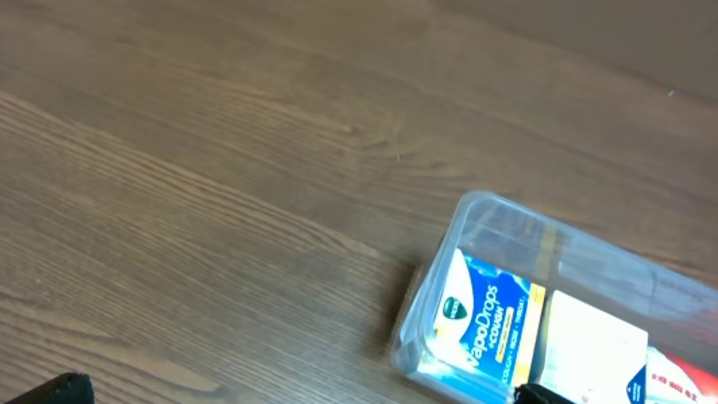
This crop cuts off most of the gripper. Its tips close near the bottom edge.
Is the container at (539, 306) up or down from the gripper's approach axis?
down
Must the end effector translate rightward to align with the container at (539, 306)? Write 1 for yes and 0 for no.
1
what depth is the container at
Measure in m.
0.355 meters
